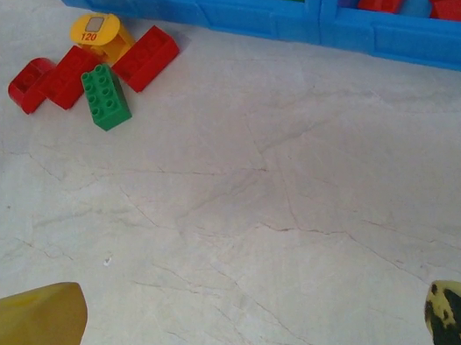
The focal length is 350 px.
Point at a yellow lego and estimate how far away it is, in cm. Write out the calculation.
Pixel: (100, 33)
Edges: (90, 51), (116, 17)
Size in pixels = sqrt((116 - 90)^2 + (51 - 17)^2) = 43 px
Real size: about 4.6 cm
Depth = focal length * real size / size in pixels = 350 * 4.6 / 43 = 37.4 cm
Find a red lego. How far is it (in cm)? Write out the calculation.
Pixel: (154, 50)
Edges: (124, 80), (169, 36)
Size in pixels = sqrt((169 - 124)^2 + (80 - 36)^2) = 63 px
Real size: about 6.3 cm
Depth = focal length * real size / size in pixels = 350 * 6.3 / 63 = 35.0 cm
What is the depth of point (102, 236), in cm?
31.1
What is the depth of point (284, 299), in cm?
25.6
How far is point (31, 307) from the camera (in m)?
0.07
